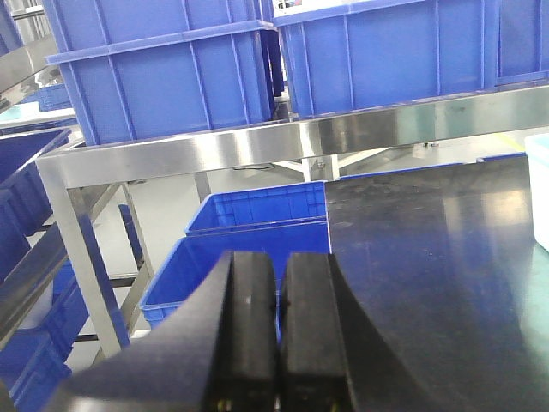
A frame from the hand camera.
If I'm looking through this camera, how far away is pixel <129, 235>? Report lengths in metres.
Answer: ~1.514m
How far from the camera would you say the shelf near <258, 142> is? Report lengths in metres.
Answer: ~0.665m
Checking: how far is pixel <333, 94> from my camera right now? Report lengths in metres.
Answer: ~0.691m
Pixel <26, 187> is how far from the camera? Report lengths in metres.
Answer: ~1.145m
